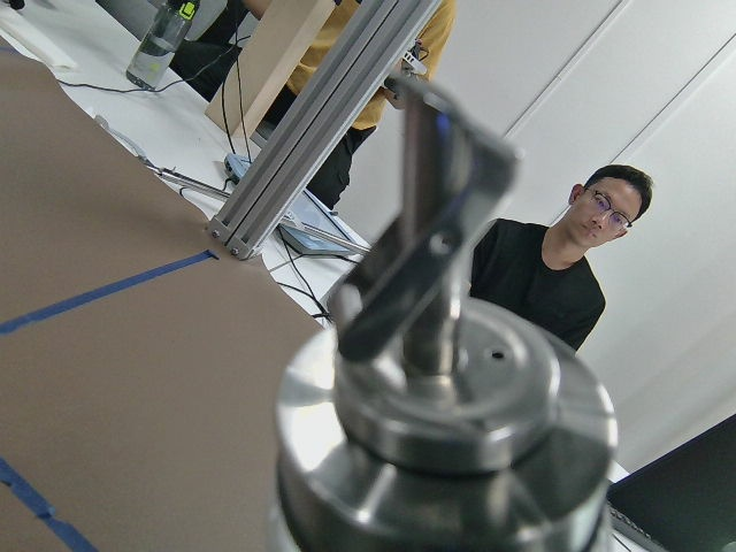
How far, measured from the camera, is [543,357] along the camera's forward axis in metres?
0.155

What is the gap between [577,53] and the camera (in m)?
2.223

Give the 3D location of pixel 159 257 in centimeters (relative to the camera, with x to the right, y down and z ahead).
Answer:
(-22.5, -1.8, 56.9)

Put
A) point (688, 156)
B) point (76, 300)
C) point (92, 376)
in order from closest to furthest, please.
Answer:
point (92, 376)
point (76, 300)
point (688, 156)

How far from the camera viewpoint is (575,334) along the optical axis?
1.589 m

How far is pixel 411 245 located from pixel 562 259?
5.110 ft

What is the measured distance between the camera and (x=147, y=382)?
43.2 cm

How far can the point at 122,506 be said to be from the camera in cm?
34.2

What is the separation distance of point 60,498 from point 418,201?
31.4 centimetres

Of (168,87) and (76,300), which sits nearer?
(76,300)

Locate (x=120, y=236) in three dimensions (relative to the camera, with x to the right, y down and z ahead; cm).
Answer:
(-25.9, -3.9, 55.2)

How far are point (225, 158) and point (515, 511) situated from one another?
108.9cm

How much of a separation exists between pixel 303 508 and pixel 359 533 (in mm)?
20

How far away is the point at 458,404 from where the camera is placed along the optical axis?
141mm

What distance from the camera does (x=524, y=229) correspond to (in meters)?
1.643

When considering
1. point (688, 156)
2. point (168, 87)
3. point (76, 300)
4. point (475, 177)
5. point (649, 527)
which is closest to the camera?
point (475, 177)

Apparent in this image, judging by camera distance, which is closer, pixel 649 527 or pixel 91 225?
pixel 91 225

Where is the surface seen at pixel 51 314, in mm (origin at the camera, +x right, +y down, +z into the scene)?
(-252, 32, 420)

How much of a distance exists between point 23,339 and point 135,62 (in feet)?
3.169

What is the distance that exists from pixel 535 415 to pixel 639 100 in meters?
2.454

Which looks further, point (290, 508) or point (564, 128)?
point (564, 128)

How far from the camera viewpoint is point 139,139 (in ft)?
3.218

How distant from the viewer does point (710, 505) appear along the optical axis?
2.380 ft
